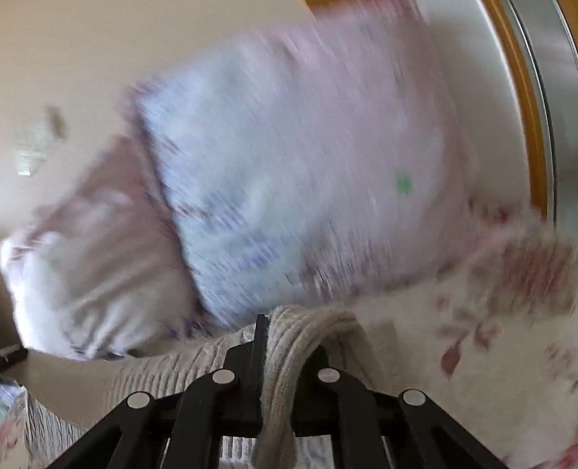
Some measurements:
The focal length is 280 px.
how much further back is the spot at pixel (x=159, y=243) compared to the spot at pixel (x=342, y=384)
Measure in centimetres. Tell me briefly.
Looks like 29.0 cm.

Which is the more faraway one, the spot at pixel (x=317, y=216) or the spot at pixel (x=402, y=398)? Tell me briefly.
The spot at pixel (x=317, y=216), by depth.

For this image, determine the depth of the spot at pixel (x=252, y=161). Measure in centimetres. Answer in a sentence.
I'd say 30.3 cm.

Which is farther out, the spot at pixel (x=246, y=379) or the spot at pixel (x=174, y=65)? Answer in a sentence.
It's the spot at pixel (x=174, y=65).

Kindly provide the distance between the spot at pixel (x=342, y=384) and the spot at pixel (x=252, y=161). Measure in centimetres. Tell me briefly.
Best guess: 27.0 cm.

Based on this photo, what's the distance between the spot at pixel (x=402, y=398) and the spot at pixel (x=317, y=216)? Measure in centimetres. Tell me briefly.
24.7 cm

